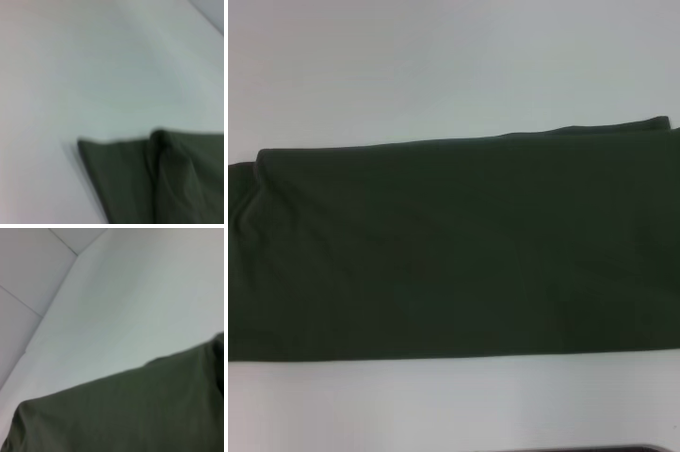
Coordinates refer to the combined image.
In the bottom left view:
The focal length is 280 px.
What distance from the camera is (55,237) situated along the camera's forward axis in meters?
1.270

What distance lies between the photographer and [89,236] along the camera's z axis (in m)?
1.227

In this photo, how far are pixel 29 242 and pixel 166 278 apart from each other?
834 mm

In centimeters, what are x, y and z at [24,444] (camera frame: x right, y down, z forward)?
(-15.2, 18.2, 49.4)

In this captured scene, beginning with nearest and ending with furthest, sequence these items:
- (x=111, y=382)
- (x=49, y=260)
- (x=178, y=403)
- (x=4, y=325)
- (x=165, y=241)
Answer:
(x=178, y=403), (x=111, y=382), (x=165, y=241), (x=4, y=325), (x=49, y=260)

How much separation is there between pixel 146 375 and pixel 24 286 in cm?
88.0

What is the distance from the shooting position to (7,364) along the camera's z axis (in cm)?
101.0

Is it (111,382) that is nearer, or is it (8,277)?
(111,382)

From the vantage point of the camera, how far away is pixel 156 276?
576 mm

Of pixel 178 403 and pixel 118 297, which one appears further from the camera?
pixel 118 297

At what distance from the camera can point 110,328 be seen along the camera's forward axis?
0.586 m

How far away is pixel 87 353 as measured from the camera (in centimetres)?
59.7

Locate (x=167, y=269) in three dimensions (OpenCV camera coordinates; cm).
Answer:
(10.8, -13.7, 55.6)

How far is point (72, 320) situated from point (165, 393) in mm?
534

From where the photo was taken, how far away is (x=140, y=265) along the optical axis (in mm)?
681

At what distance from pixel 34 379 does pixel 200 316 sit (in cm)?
51.6

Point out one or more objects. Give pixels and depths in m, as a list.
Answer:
- shirt (136, 410): 0.358 m
- pale tiled floor (0, 288): 1.058 m

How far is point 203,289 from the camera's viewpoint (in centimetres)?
42.1
